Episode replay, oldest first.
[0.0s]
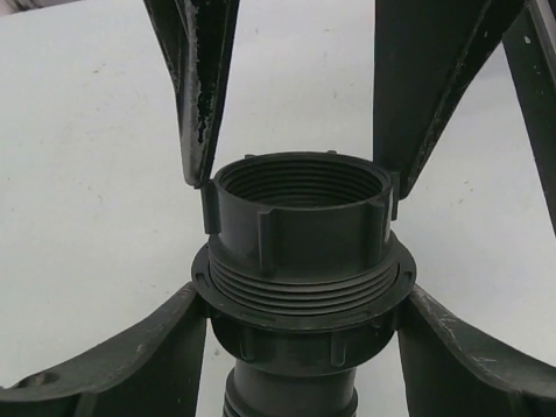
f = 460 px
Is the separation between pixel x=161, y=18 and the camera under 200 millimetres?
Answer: Yes
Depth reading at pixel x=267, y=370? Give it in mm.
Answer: 124 millimetres
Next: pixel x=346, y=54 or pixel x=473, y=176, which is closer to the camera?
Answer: Pixel x=473, y=176
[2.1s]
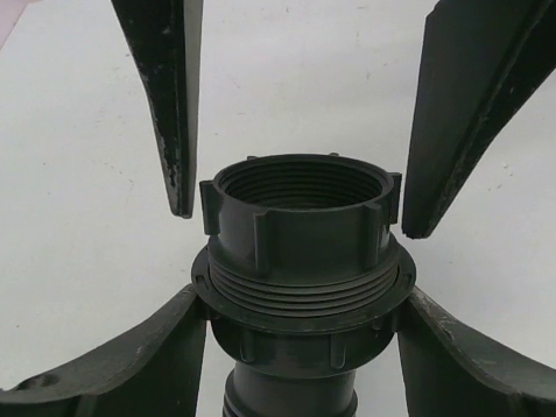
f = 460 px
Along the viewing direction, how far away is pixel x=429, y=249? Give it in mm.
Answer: 323 millimetres
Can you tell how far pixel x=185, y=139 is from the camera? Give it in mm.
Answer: 123 millimetres
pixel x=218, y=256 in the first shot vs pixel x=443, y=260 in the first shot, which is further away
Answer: Pixel x=443, y=260 in the first shot
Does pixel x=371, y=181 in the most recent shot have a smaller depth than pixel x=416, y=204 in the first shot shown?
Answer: Yes
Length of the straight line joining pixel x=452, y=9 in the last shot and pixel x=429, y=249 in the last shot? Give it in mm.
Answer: 227 millimetres
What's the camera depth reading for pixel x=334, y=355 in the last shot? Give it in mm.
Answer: 120 millimetres
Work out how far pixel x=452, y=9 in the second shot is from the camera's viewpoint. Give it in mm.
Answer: 122 millimetres
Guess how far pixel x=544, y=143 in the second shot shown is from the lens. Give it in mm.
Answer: 339 millimetres
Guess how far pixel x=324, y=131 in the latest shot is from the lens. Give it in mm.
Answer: 417 millimetres
